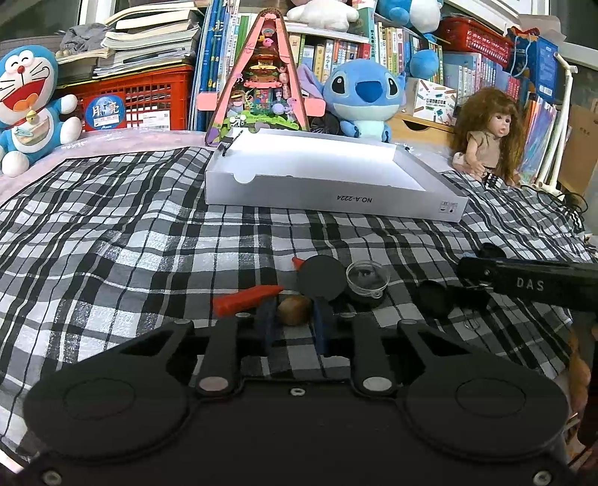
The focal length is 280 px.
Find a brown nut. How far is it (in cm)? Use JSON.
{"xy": [293, 310], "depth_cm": 15.4}
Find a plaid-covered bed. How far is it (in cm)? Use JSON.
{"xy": [111, 239], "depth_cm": 19.3}
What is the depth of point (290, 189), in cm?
26.3
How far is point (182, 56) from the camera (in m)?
0.400
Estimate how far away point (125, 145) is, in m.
0.396
